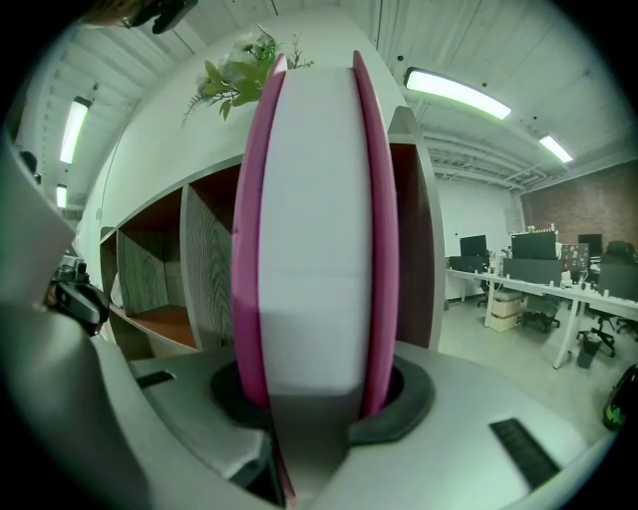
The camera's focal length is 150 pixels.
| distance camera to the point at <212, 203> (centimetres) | 17.6 |
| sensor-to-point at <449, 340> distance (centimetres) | 153.5 |
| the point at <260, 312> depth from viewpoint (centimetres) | 5.4 |
